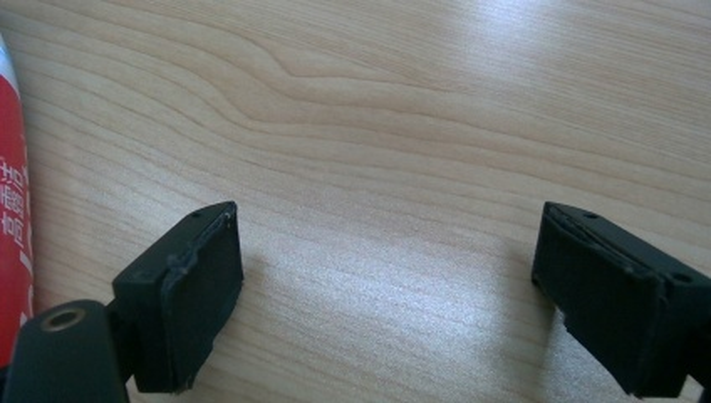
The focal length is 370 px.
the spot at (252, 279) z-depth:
104 mm.
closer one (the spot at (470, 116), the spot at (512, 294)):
The spot at (512, 294).
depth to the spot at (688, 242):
108 mm.
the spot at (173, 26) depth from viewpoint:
155 mm.
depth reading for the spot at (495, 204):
114 mm.
